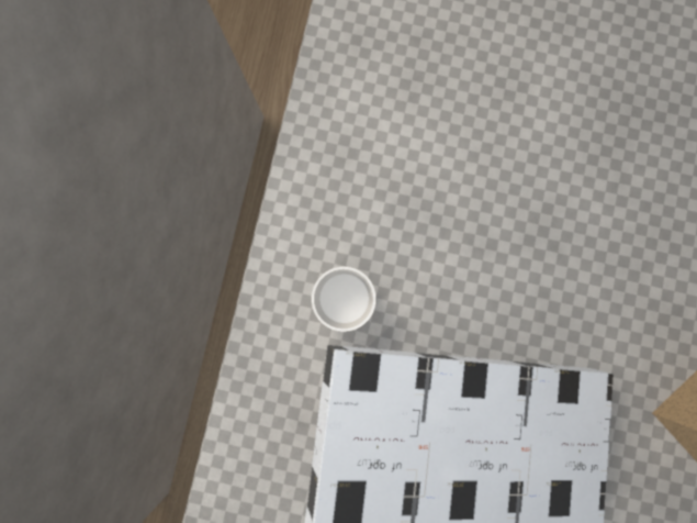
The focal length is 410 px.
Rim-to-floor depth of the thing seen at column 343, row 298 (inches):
1.4 inches
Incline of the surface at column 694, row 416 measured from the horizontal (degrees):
90°
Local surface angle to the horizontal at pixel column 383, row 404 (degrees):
16°
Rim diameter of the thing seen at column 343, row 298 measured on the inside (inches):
2.0 inches
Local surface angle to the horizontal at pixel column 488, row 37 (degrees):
0°
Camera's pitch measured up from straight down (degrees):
5°
